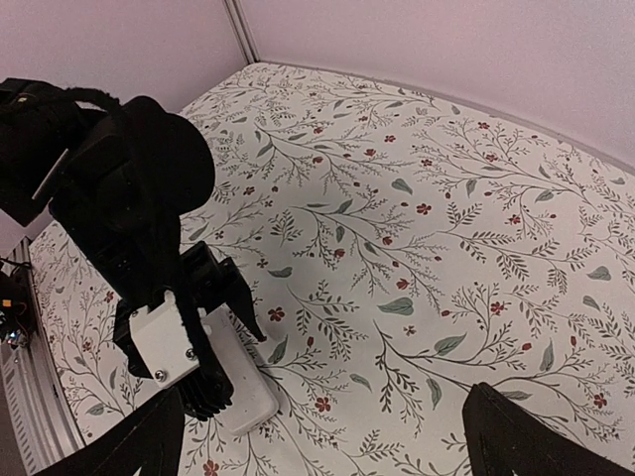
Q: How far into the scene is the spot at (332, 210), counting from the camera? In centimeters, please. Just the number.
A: 40
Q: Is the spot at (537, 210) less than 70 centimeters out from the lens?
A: Yes
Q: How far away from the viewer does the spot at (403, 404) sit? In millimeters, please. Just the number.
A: 254
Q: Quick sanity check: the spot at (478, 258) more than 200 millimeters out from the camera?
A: Yes
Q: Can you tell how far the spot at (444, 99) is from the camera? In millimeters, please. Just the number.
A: 500
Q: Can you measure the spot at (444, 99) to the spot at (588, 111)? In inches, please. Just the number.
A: 9
